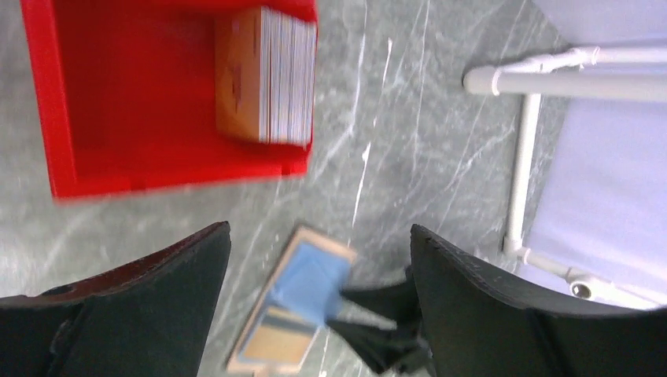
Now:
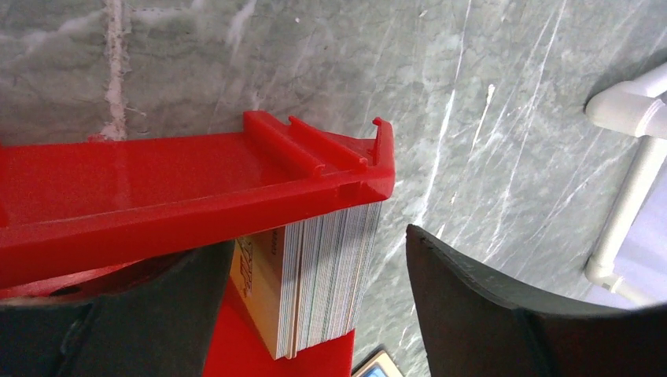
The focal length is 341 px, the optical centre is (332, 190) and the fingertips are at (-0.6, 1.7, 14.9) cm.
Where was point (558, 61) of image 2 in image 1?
[434, 38]
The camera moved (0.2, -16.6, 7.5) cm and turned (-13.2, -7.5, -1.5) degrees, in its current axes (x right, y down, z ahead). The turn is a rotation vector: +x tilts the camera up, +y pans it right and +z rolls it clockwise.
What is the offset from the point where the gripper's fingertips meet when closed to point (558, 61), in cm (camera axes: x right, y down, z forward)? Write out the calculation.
In image 1: (434, 38)
Lens distortion: small
Corrected for the turn = (434, 38) rotated by (13.2, 7.5, 1.5) degrees = (511, -78)
Shift in y = -78 - 61 = -139 px
Pixels from centre = -78 - 190 = -268 px
Depth = (focal length * move down - pixels from centre * move ahead) / shift = (341 * (-16.6) - (-268) * 7.5) / (-139) = (-5660.6 - (-2010)) / (-139) = -3650.6 / (-139) = 26.3 cm
Right of the camera: about 17.7 cm
Down from the camera: about -10.1 cm
From the fingertips = (right, down, depth) - fingertips = (17.7, -10.1, 26.3) - (-0.6, 1.7, 14.9) = (18.3, -11.8, 11.4) cm
Between the fingers? no
